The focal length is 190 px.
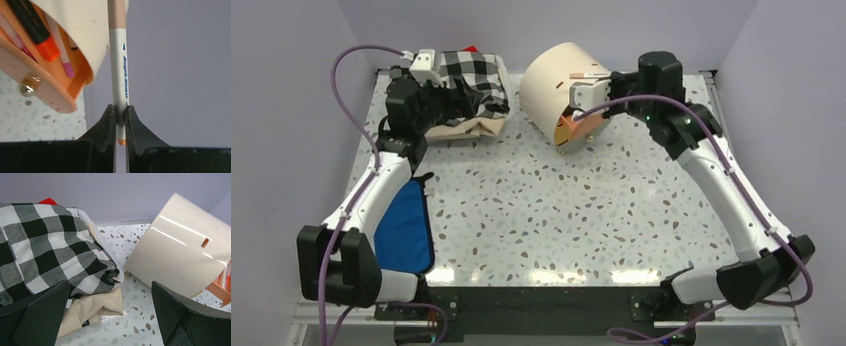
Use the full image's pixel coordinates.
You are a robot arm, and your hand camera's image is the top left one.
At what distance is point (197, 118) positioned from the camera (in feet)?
1.683

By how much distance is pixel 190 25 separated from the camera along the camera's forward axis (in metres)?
0.441

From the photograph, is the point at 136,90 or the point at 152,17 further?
the point at 136,90

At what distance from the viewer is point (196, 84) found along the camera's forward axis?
48.2 cm

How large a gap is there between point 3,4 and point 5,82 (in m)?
0.258

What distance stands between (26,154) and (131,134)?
2.27 inches

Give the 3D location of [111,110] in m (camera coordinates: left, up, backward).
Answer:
(0.003, -0.016, -0.125)

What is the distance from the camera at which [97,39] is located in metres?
0.268

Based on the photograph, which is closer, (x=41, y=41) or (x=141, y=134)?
(x=141, y=134)

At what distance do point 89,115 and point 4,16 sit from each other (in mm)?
552

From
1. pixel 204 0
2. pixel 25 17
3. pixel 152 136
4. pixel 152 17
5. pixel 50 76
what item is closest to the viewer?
pixel 152 136

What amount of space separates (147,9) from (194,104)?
288 millimetres

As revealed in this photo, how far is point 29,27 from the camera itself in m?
0.243

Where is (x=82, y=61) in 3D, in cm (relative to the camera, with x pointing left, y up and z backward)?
(6.3, 4.7, -35.5)

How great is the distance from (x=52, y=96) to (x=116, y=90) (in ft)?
0.449

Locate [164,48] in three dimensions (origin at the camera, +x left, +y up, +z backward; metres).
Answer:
(-0.133, 0.103, -0.495)

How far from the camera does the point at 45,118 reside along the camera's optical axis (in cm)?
54.5

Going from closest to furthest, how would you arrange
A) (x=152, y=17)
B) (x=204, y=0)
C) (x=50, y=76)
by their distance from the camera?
(x=50, y=76), (x=204, y=0), (x=152, y=17)

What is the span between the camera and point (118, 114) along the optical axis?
0.134 m

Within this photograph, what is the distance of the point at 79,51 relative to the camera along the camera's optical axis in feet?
1.124

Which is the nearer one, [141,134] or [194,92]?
[141,134]

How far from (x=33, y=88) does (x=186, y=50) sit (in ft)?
1.252

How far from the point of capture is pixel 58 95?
230 millimetres
